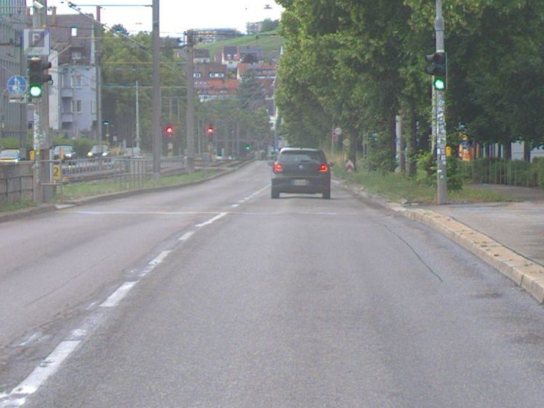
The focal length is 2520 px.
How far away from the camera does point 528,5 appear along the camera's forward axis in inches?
2316

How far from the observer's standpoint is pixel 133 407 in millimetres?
13066

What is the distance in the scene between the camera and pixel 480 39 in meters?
61.1

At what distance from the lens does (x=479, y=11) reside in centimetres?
5681

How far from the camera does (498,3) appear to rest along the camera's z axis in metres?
56.5

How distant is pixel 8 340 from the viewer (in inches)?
651

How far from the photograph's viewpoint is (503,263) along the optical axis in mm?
25591

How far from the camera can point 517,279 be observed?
23.2 meters
